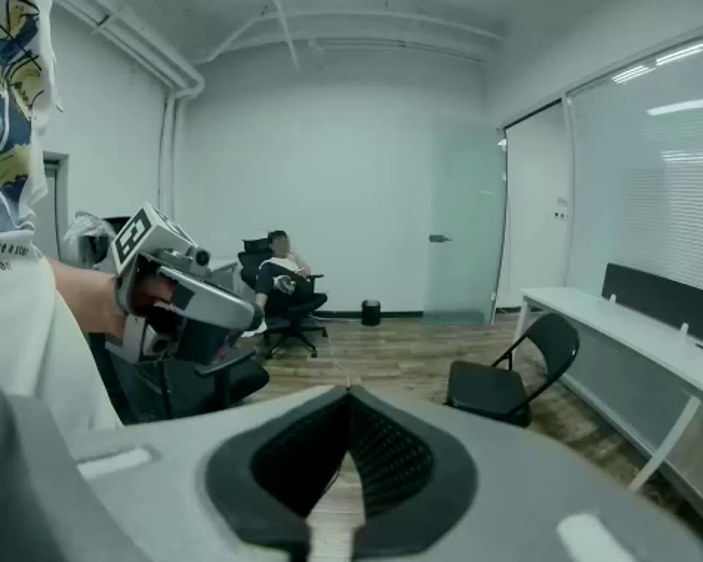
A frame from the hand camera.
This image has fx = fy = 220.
1. closer one? point (435, 178) / point (187, 250)
Tell me briefly.
Pretty sure it's point (187, 250).
2. How far do you reckon point (323, 198) is from point (384, 352) in m? No need to be exact. Tell me briefly.
Just about 1.7 meters.
3. is the camera less than 0.9 meters away from point (453, 332)
Write 1 for yes and 0 for no.
0
4. Which has the larger distance to the camera, point (384, 352) or point (148, 299)? Tell me briefly.
Farther: point (384, 352)
5. distance from camera to point (252, 161) in m? No need to be exact. Tell me briefly.
About 2.2 meters from the camera.
